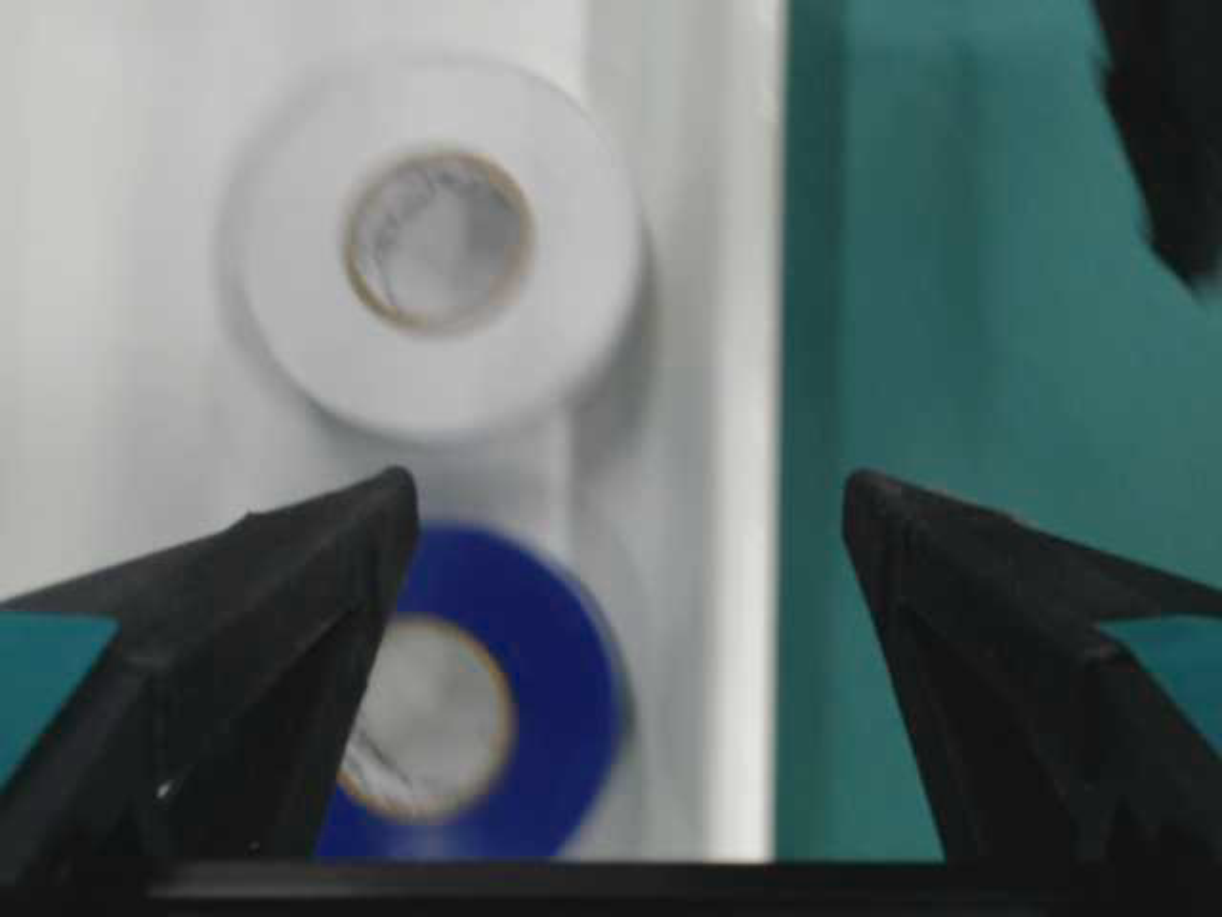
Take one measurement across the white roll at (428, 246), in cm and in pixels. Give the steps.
True size: about 7.5 cm
Opposite edges: (263, 330), (616, 153)
Apparent size = sqrt((616 - 263)^2 + (330 - 153)^2) = 395 px
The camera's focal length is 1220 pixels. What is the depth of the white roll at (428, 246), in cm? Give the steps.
Distance from the camera = focal length * true size / apparent size = 1220 * 7.5 / 395 = 23.2 cm
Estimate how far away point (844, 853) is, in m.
0.23
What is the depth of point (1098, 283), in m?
0.23
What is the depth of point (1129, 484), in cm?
22.9
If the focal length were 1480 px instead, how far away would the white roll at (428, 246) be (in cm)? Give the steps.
Distance from the camera = focal length * true size / apparent size = 1480 * 7.5 / 395 = 28.1 cm
